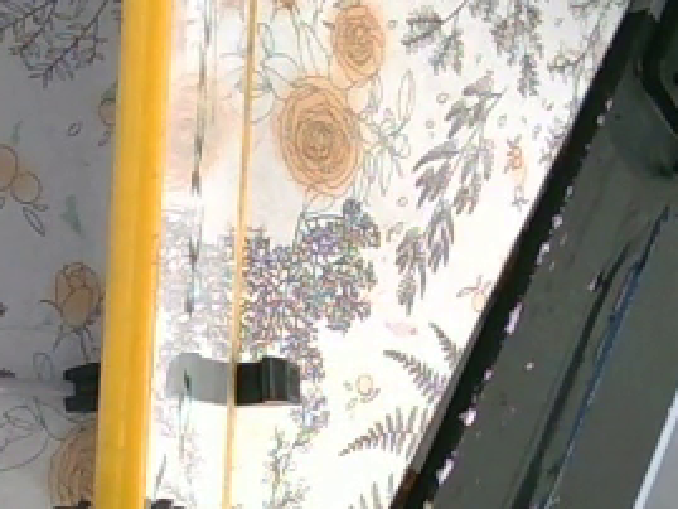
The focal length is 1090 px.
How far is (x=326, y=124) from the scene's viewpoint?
15.82 inches

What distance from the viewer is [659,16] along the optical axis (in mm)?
554

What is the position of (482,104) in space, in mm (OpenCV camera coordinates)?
(55, -59, 465)

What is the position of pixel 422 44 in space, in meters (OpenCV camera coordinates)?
(0.029, -0.079, 0.441)

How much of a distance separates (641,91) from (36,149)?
32.1cm

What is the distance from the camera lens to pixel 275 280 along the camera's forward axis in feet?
1.24

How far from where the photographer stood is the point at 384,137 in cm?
42.3

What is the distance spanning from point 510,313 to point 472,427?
0.172 feet

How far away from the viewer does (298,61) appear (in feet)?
1.29

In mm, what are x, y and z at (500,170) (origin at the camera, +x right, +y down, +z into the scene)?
(63, -33, 470)

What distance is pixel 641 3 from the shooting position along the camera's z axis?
0.55 m

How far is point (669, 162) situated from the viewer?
1.828 feet

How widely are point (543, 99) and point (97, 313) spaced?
0.799ft

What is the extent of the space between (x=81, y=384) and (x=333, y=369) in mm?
109

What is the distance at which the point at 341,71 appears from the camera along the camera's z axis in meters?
0.41

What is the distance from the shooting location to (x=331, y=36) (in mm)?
406

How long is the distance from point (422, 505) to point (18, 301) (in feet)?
0.62
